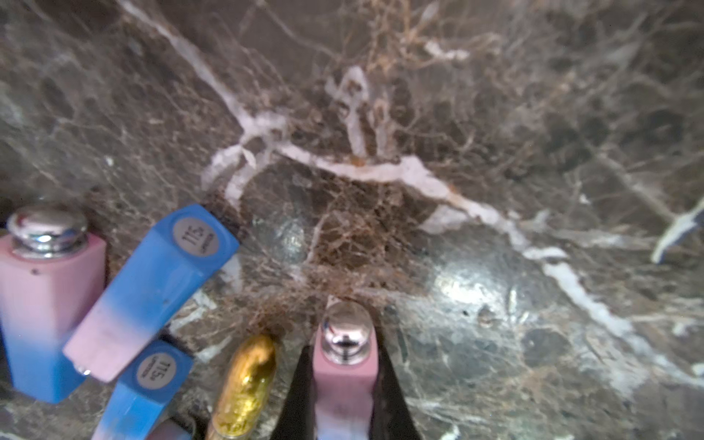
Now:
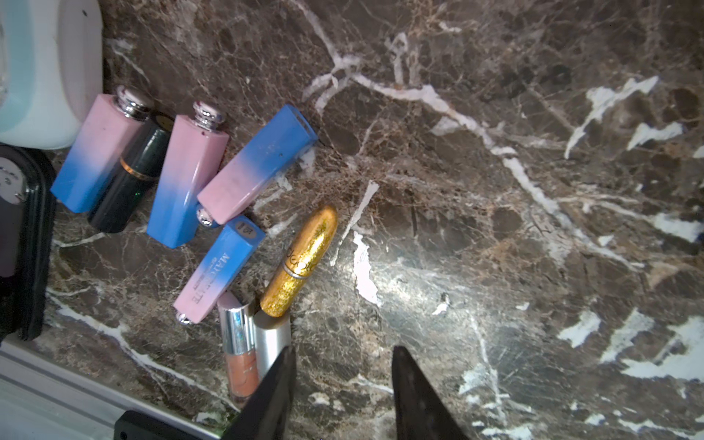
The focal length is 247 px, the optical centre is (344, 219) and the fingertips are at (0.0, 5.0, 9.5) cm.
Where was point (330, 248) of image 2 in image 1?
[281, 376]
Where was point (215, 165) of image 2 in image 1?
[93, 288]
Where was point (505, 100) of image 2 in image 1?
[552, 175]
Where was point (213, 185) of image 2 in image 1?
[80, 338]
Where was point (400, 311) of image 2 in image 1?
out of view
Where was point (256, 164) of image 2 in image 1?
[132, 313]
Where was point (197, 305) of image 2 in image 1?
out of view
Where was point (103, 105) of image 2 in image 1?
out of view
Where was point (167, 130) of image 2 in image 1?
out of view
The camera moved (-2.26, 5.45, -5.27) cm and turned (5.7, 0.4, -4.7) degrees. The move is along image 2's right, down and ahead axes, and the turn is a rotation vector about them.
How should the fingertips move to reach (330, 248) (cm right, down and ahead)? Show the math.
Same point in image 1: (281, 376)
Lens distortion: small
Corrected for the turn = (281, 376) rotated by (-5.7, -0.4, 4.7) degrees = (260, 407)
Parallax in y = 407 - 248 = 159 px
Pixels from centre = 407 - 219 = 188 px
Depth = (focal length · move down - pixels from centre · move ahead) / parallax = (247 · 5.45 - 188 · (-5.27)) / 159 = (1346.15 - (-990.76)) / 159 = 2336.91 / 159 = 14.7 cm
Right of the camera = (x - centre x) · depth / focal length = (330 - 344) · 14.7 / 247 = -0.8 cm
Down from the camera = (y - centre y) · depth / focal length = (248 - 219) · 14.7 / 247 = 1.7 cm
Offset = (right, down, depth) - fingertips = (-0.8, 1.7, 14.7) - (0.0, 5.0, 9.5) = (-0.8, -3.3, 5.2) cm
Between the fingers? no
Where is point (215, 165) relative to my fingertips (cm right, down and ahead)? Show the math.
Same point in image 1: (93, 288)
Lens distortion: small
Corrected for the turn = (93, 288) rotated by (-5.7, -0.4, 4.7) degrees = (76, 294)
Parallax in x = 76 - 215 = -139 px
Pixels from centre = 76 - 344 = -268 px
Depth = (focal length · move right - pixels from centre · move ahead) / parallax = (247 · (-2.26) - (-268) · (-5.27)) / (-139) = (-558.22 - 1412.36) / (-139) = -1970.58 / (-139) = 14.2 cm
Right of the camera ≈ -7.4 cm
Down from the camera ≈ -2.9 cm
Offset = (right, down, depth) - fingertips = (-7.4, -2.9, 14.2) - (0.0, 5.0, 9.5) = (-7.4, -7.9, 4.7) cm
Between the fingers? no
